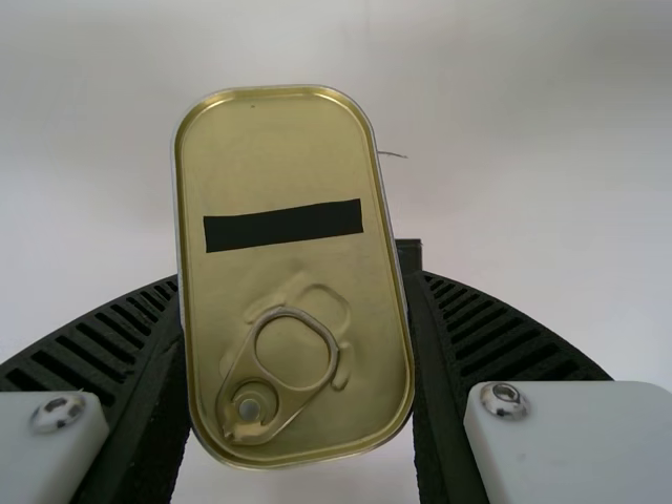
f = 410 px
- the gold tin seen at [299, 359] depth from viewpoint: 0.102m
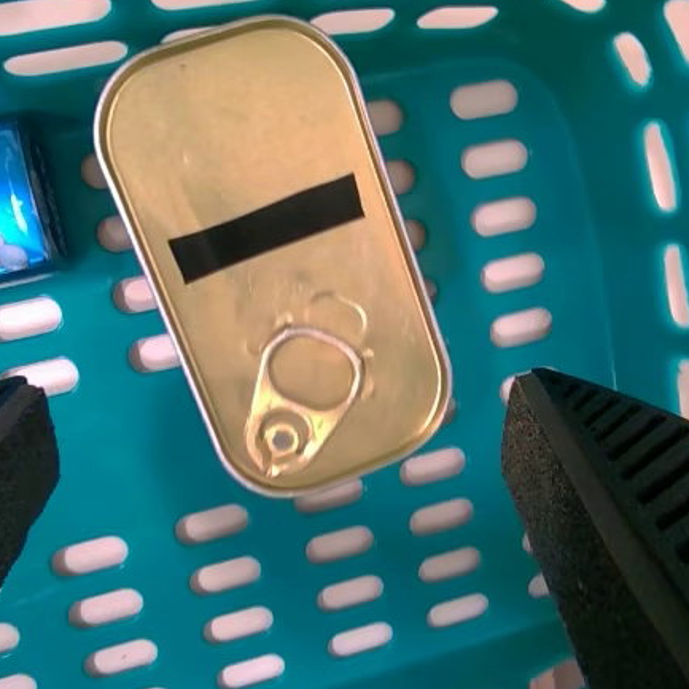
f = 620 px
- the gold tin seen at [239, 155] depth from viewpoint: 0.132m
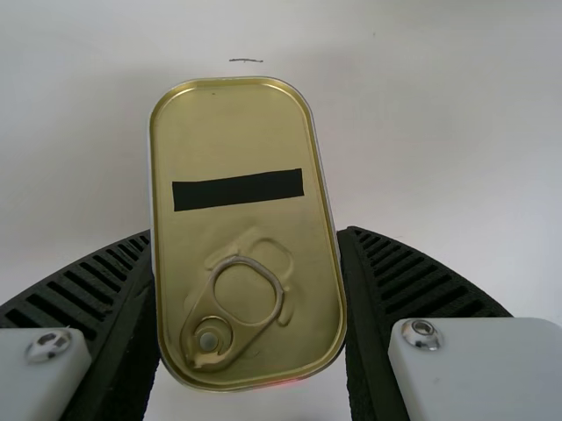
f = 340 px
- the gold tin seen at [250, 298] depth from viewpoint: 0.102m
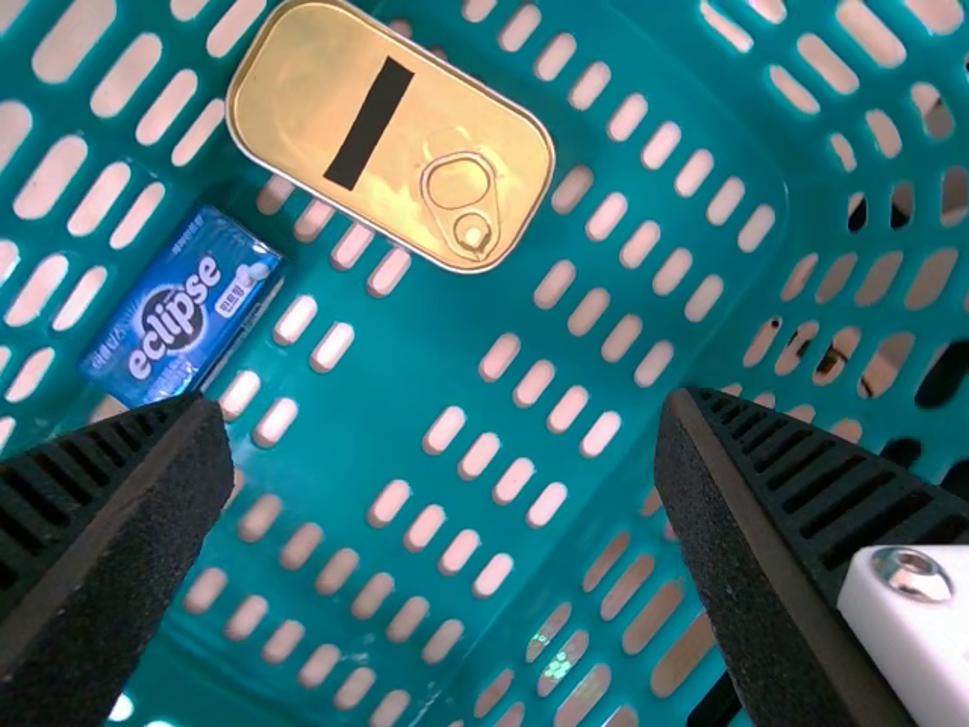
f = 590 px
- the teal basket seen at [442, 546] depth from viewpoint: 0.245m
